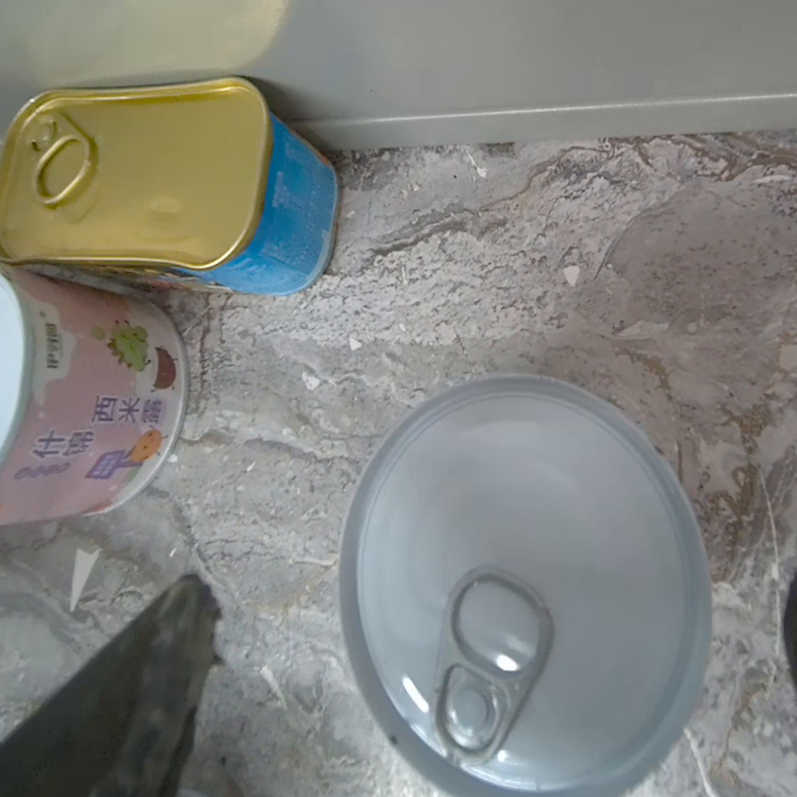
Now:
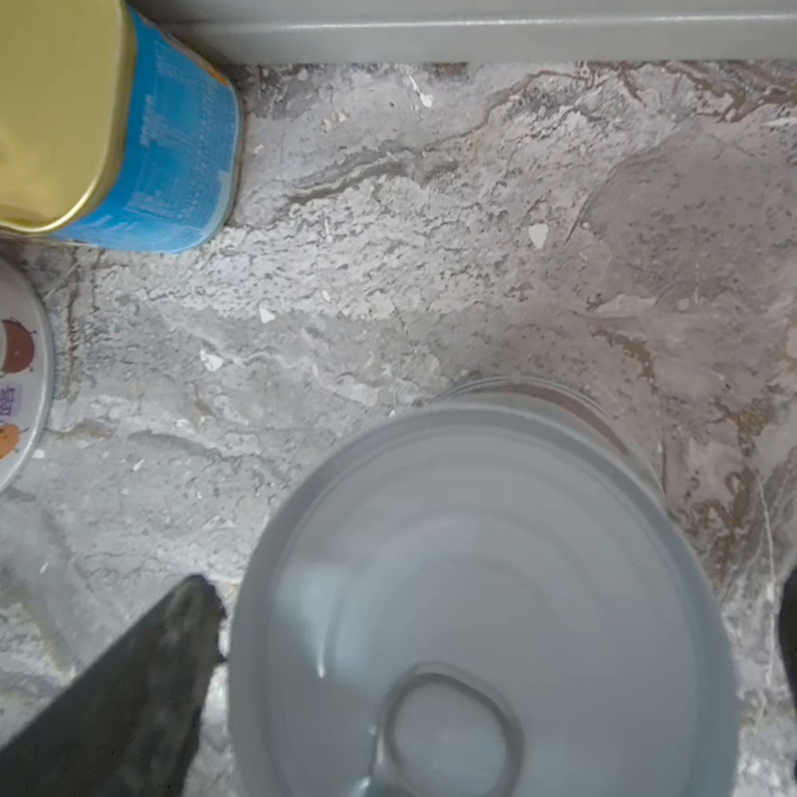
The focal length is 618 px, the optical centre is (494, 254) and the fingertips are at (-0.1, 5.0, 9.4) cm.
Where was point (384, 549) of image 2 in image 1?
[447, 493]
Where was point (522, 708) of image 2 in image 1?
[553, 602]
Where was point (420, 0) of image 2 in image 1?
[477, 96]
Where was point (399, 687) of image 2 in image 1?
[461, 585]
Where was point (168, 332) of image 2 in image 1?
[277, 359]
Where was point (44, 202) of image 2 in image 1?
[204, 250]
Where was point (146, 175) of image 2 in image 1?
[275, 229]
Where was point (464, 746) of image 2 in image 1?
[509, 629]
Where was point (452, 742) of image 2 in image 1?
[500, 626]
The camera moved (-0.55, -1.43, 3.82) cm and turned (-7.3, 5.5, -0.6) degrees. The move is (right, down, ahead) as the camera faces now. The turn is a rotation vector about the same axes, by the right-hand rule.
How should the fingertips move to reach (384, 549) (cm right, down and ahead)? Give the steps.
In image 1: (447, 493)
Lens distortion: small
Corrected for the turn = (447, 493) rotated by (7.3, -5.5, 0.6) degrees = (388, 408)
Parallax in y = 408 - 549 = -141 px
Pixels from centre = 408 - 254 = 154 px
Depth = (focal length · move down - pixels from centre · move ahead) / parallax = (618 · (-1.43) - 154 · 3.82) / (-141) = (-883.74 - 588.28) / (-141) = -1472.02 / (-141) = 10.4 cm
Right of the camera ≈ -1.8 cm
Down from the camera ≈ 4.6 cm
From the fingertips = (right, down, depth) - fingertips = (-1.8, 4.6, 10.4) - (-0.1, 5.0, 9.4) = (-1.7, -0.4, 1.0) cm
Between the fingers? maybe
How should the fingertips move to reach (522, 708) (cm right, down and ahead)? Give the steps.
In image 1: (553, 602)
Lens distortion: small
Corrected for the turn = (553, 602) rotated by (7.3, -5.5, 0.6) degrees = (489, 504)
Parallax in y = 504 - 708 = -204 px
Pixels from centre = 504 - 254 = 250 px
Depth = (focal length · move down - pixels from centre · move ahead) / parallax = (618 · (-1.43) - 250 · 3.82) / (-204) = (-883.74 - 955) / (-204) = -1838.74 / (-204) = 9.0 cm
Right of the camera ≈ 0.4 cm
Down from the camera ≈ 6.2 cm
From the fingertips = (right, down, depth) - fingertips = (0.4, 6.2, 9.0) - (-0.1, 5.0, 9.4) = (0.5, 1.2, -0.4) cm
Between the fingers? yes
